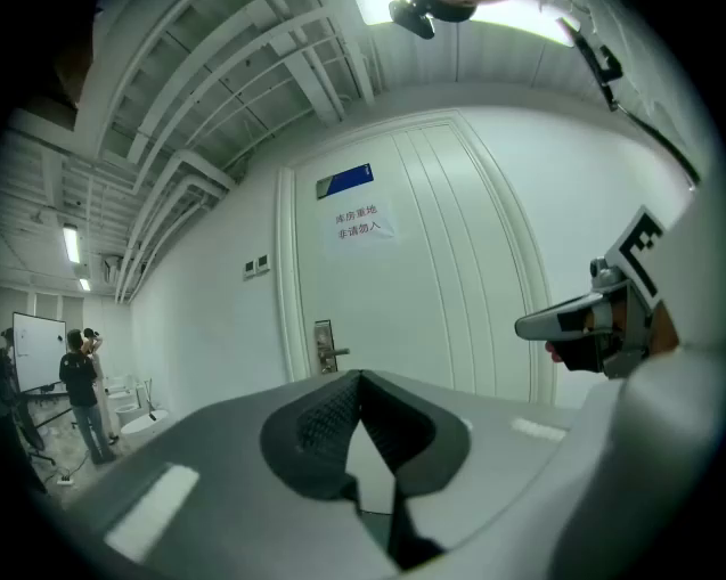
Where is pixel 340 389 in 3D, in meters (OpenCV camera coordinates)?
(-0.012, 0.051, 0.080)

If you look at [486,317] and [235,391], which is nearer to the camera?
[486,317]

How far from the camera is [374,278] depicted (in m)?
0.65

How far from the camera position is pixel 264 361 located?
29.74 inches

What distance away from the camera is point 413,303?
59.9 centimetres

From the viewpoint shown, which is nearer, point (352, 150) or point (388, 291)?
point (388, 291)

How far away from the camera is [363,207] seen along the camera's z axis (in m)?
0.69

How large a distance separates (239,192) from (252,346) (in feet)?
3.54

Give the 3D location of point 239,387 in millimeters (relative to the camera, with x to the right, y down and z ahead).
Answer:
(-718, 574, 798)

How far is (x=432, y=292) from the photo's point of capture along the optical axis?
58.4cm

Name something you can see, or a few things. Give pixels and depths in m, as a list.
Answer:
- lock (326, 346): 0.663 m

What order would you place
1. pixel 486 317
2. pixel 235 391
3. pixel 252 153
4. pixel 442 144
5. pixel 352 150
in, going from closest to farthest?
pixel 486 317
pixel 442 144
pixel 352 150
pixel 235 391
pixel 252 153

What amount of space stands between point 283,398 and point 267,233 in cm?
97.5

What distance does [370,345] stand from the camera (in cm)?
62.5

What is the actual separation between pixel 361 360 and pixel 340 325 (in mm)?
160

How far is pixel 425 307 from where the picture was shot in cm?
58.5

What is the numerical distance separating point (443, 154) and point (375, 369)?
959 millimetres

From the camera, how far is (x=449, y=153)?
0.60 meters
